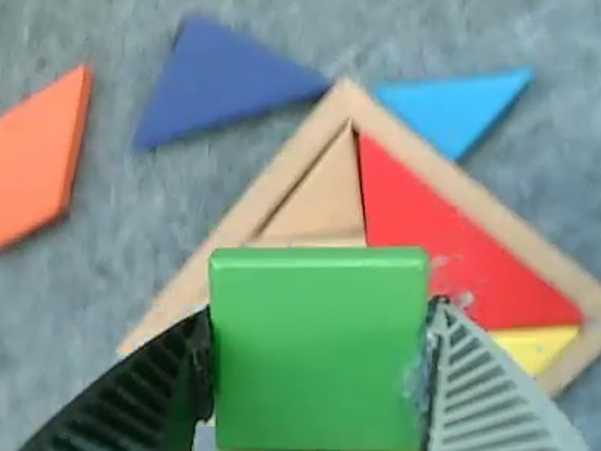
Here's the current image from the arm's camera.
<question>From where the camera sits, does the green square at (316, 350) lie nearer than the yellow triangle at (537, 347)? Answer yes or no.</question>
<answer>Yes</answer>
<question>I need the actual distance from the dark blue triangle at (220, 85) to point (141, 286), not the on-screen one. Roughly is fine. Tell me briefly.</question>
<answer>Roughly 3 in.</answer>
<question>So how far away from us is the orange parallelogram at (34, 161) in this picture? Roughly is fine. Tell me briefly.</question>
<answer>Maybe 8 in.</answer>
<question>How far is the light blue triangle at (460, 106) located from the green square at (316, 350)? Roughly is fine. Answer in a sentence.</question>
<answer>The distance is about 4 in.</answer>
